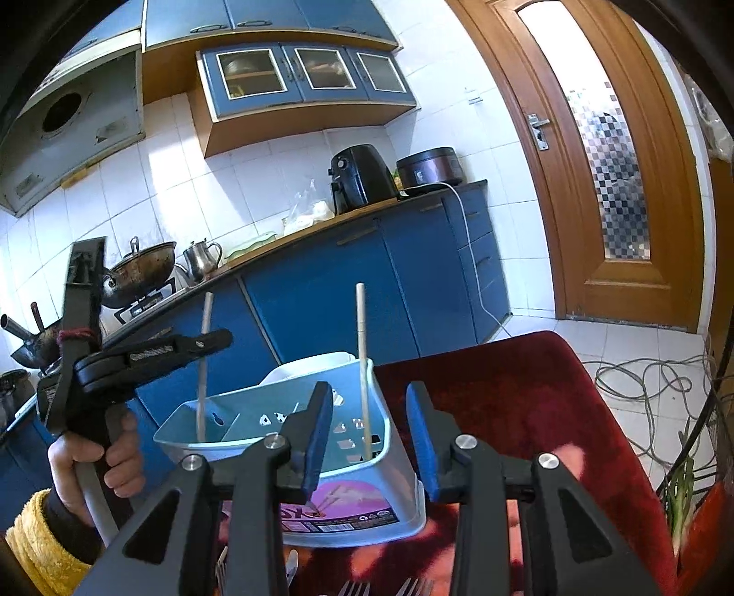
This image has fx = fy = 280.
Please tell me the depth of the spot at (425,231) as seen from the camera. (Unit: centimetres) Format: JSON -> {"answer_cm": 100.8}
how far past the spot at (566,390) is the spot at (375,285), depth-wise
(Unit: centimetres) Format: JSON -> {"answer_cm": 64.3}
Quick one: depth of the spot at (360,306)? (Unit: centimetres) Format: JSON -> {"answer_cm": 17.9}
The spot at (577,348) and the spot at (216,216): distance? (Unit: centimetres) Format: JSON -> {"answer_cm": 167.1}
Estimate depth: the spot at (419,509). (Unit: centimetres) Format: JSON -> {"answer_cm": 18.5}
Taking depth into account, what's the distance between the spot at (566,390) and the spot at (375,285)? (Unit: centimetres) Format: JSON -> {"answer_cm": 69.4}
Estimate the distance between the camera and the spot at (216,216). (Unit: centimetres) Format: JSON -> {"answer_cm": 99.6}
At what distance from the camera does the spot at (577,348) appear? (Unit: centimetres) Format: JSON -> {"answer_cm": 100.7}
